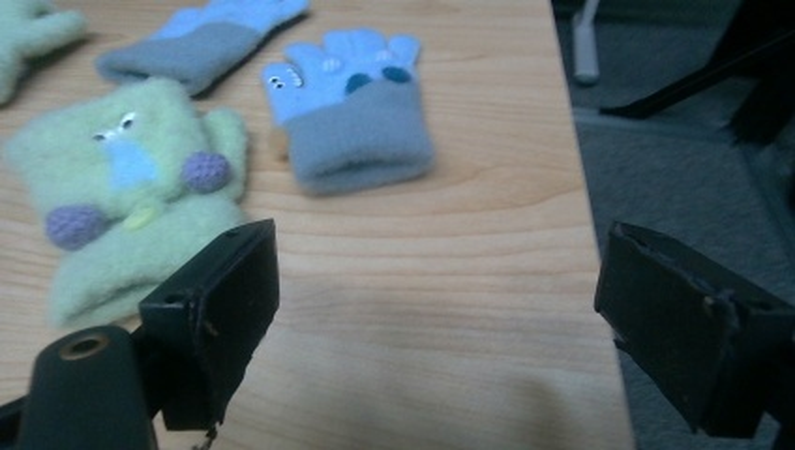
Query: For a two-finger grasp, how wide is the grey cuff (centimeters)? No need to be exact.
Result: 6 centimetres
